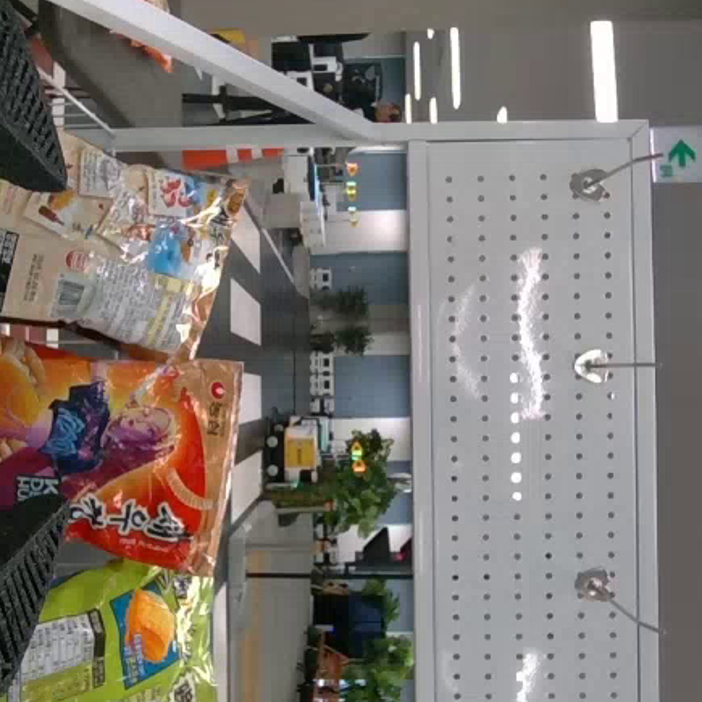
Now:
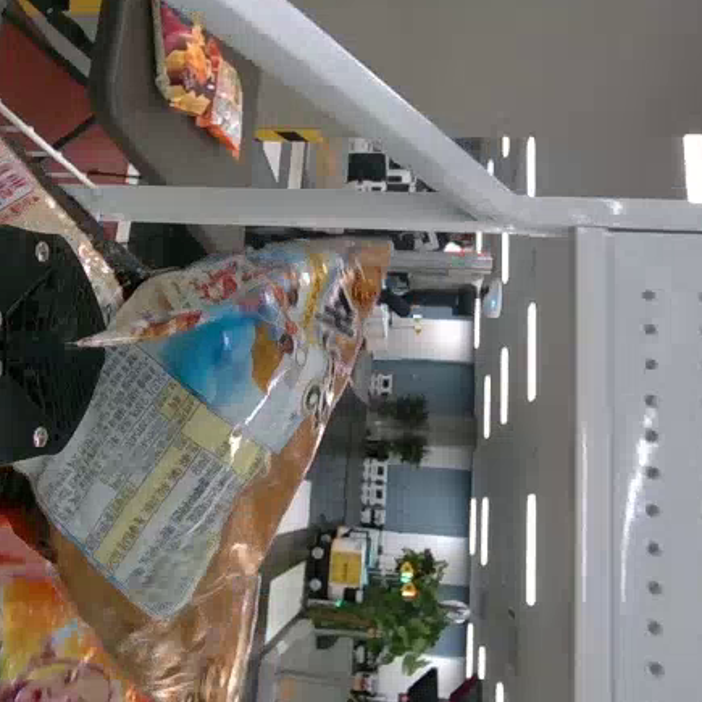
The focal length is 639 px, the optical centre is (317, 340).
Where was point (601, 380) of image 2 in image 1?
[424, 227]
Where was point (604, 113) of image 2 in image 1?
[507, 5]
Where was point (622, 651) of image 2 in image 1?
[438, 369]
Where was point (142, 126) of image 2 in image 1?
[88, 52]
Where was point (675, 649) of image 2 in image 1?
[465, 365]
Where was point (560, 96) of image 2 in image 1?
out of view
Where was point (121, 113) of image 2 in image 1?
[70, 42]
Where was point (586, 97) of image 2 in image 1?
out of view
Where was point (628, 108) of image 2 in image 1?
out of view
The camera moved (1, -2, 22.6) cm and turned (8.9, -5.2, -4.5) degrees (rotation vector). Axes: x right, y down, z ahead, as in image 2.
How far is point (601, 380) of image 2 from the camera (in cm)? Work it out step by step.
Same point in image 1: (424, 227)
Lens distortion: small
Corrected for the turn = (424, 227) rotated by (-8.9, 5.2, 4.5) degrees = (488, 337)
Disparity in x = 488 - 601 = -113 px
Pixels from centre = 488 - 317 = 171 px
Depth = (focal length × move right - pixels from centre × move ahead) / disparity = (639 × 1 - 171 × 22.6) / (-113) = (639 - 3864.6) / (-113) = -3225.6 / (-113) = 28.5 cm
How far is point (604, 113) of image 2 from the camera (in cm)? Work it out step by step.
Same point in image 1: (507, 5)
Lens distortion: small
Corrected for the turn = (507, 5) rotated by (-8.9, 5.2, 4.5) degrees = (579, 132)
Disparity in x = 579 - 604 = -25 px
Pixels from centre = 579 - 317 = 262 px
Depth = (focal length × move right - pixels from centre × move ahead) / disparity = (639 × 1 - 262 × 22.6) / (-25) = (639 - 5921.2) / (-25) = -5282.2 / (-25) = 211.3 cm
